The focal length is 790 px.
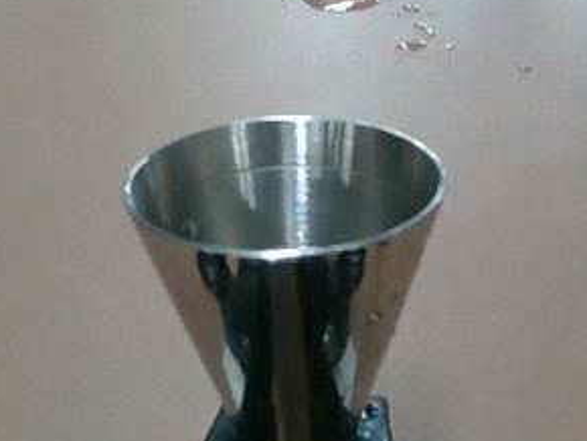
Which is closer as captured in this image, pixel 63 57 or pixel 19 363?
pixel 19 363

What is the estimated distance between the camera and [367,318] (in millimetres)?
111

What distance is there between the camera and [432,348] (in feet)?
0.862

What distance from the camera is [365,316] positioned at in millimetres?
110

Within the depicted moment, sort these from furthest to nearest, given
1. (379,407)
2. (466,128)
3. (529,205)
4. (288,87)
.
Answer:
(288,87) → (466,128) → (529,205) → (379,407)

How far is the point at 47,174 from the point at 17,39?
189mm

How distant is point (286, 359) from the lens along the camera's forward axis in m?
0.111

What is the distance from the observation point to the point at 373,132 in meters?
0.131

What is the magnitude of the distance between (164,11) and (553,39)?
27.5 centimetres

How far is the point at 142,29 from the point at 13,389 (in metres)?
0.337

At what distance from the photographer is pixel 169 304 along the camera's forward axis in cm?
28.5

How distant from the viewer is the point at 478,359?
0.845 ft

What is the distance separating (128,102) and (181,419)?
0.235m

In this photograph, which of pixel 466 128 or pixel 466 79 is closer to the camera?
pixel 466 128

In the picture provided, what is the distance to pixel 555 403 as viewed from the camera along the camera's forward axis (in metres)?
0.240

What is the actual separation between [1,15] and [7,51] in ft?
0.256

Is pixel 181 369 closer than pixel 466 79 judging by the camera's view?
Yes

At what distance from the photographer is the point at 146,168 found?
122 millimetres

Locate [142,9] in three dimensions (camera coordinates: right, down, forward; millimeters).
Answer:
(-109, -154, 569)

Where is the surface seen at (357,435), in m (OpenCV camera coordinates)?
(0.012, 0.039, 0.144)

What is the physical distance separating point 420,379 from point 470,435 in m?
0.027

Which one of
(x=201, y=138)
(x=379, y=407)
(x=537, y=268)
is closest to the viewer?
(x=201, y=138)

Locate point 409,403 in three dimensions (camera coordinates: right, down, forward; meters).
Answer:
(0.036, 0.056, 0.242)
